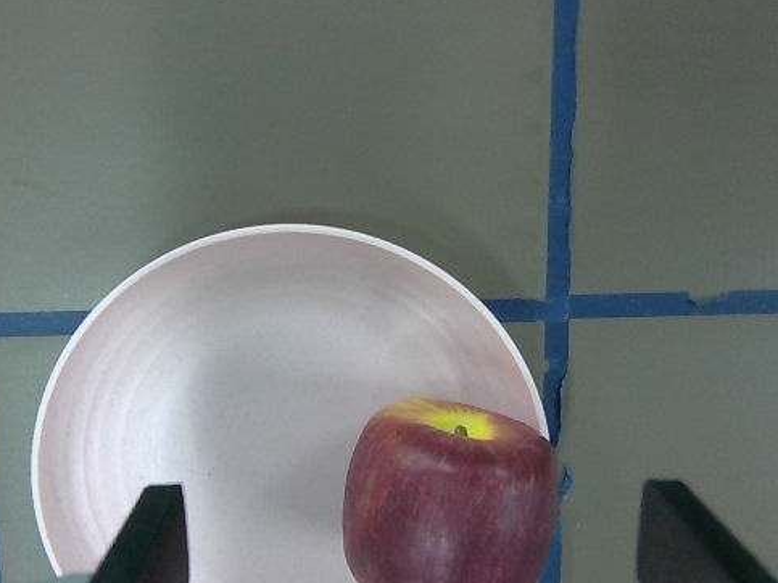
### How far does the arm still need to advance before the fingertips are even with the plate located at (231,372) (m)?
0.142 m

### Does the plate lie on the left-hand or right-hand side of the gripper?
left

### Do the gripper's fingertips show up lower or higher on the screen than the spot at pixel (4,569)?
higher

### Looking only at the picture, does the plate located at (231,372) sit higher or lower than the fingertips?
higher

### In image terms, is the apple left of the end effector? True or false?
false

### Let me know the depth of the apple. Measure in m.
0.239 m

